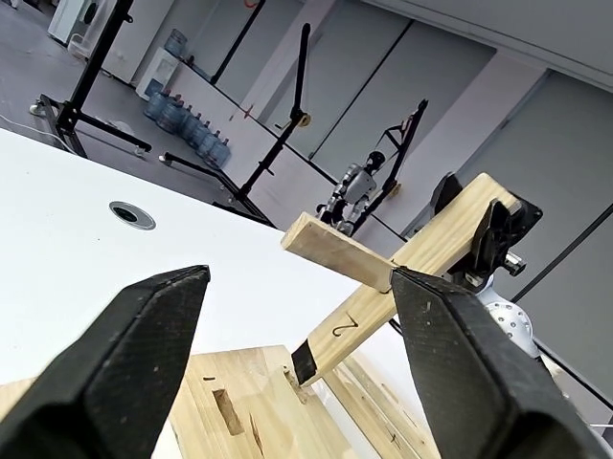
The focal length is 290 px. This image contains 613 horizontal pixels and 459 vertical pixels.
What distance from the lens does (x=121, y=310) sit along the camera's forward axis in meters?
0.064

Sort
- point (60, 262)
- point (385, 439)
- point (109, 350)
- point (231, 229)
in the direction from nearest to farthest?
point (109, 350) → point (60, 262) → point (385, 439) → point (231, 229)

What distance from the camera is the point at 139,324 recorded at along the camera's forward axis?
0.061 m

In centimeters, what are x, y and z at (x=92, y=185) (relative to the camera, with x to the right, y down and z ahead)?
(-28.3, -8.7, 38.6)

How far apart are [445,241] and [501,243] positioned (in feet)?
0.151

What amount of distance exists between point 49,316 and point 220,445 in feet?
0.511

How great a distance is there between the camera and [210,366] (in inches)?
9.41

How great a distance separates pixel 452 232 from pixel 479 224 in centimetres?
2.2

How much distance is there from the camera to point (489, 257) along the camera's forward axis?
9.88 inches

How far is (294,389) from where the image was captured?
287 mm

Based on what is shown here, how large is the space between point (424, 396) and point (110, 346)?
0.244 feet

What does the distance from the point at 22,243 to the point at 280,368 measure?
10.02 inches

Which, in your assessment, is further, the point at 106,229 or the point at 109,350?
the point at 106,229

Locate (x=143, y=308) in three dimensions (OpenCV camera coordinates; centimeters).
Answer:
(-3.6, 1.3, 6.4)

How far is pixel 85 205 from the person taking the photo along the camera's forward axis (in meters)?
0.345

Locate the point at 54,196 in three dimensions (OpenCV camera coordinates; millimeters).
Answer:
(-277, -60, 320)

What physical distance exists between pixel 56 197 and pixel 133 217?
0.273 feet

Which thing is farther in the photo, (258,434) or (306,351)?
(306,351)

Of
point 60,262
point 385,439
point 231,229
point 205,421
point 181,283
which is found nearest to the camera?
point 181,283

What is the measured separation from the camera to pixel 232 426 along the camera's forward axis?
0.209 metres

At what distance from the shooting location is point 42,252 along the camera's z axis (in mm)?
252

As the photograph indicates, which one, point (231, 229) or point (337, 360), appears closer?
point (337, 360)

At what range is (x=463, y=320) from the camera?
0.206 ft
